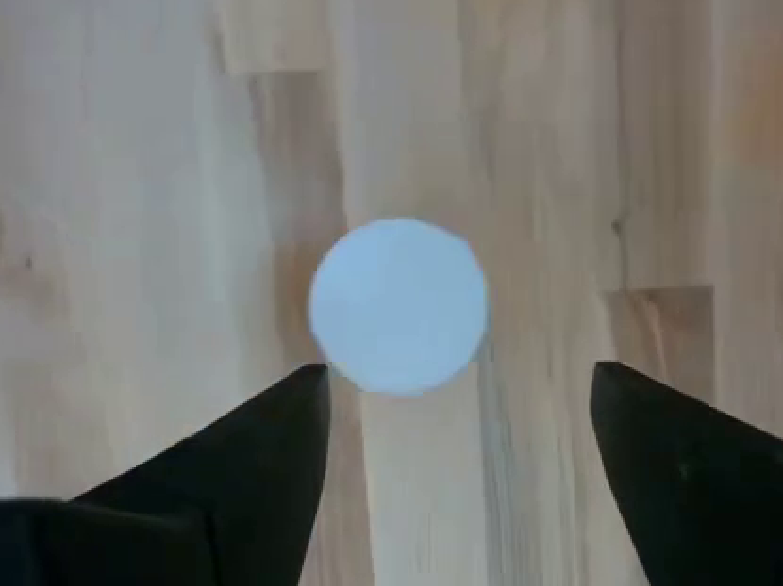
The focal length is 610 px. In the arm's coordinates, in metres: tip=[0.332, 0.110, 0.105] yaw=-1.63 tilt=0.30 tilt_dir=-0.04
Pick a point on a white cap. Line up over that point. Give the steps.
White cap: pixel (397, 309)
Going straight down, the gripper lands at: (454, 351)
Offset right in the picture ~ -0.015 m
Offset up in the picture ~ 0.011 m
Picture right, in the arm's axes = (cos(yaw), sin(yaw)) = (cos(-1.63), sin(-1.63)) = (-0.059, -0.998)
Picture up, in the arm's axes = (-sin(yaw), cos(yaw)) = (0.998, -0.059)
Move = offset right * picture right + offset up * picture up = -0.015 * (-0.059, -0.998) + 0.011 * (0.998, -0.059) = (0.012, 0.014) m
New position = tip + move = (0.332, 0.110) + (0.012, 0.014) = (0.344, 0.124) m
Length of the move = sqrt(0.012**2 + 0.014**2) = 0.018 m
Already lined up (within 0.02 m)? 0.018 < 0.02, so yes
